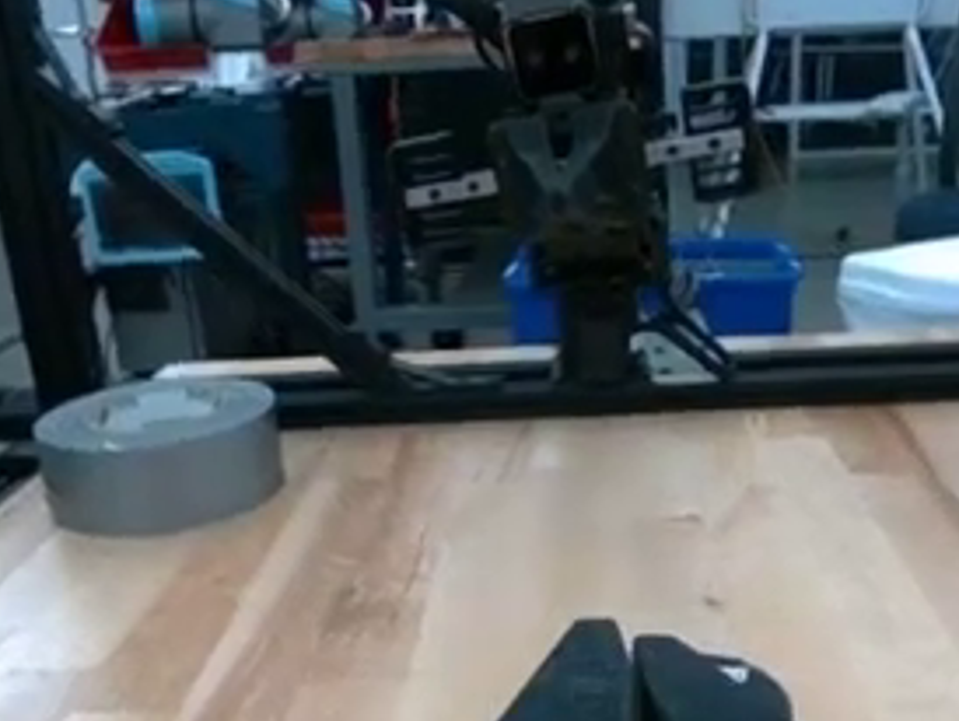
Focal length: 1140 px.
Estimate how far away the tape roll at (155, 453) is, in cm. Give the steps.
Physical size: about 12.4 cm
Edges: (45, 474), (277, 439)
Apparent size = sqrt((277 - 45)^2 + (474 - 439)^2) = 235 px
Distance from the camera = focal length * physical size / apparent size = 1140 * 12.4 / 235 = 60.2 cm
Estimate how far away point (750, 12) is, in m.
4.478
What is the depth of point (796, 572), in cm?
52.0
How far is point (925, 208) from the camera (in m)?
2.779
